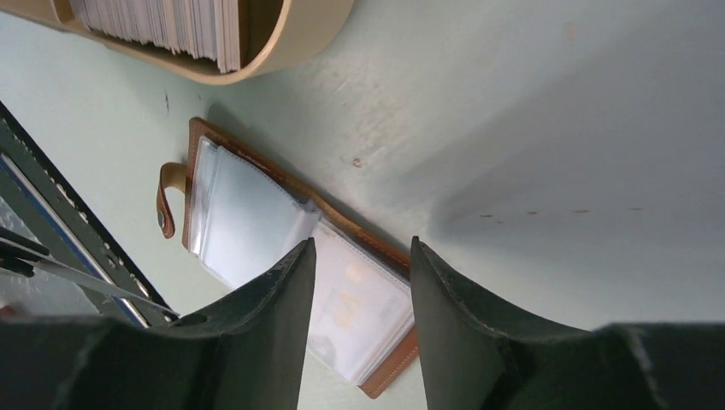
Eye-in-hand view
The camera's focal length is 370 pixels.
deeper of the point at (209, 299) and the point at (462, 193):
point at (209, 299)
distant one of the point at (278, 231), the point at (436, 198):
point at (278, 231)
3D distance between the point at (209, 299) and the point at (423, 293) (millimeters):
210
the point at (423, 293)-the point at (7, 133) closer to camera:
point at (423, 293)
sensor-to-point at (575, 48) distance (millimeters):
104
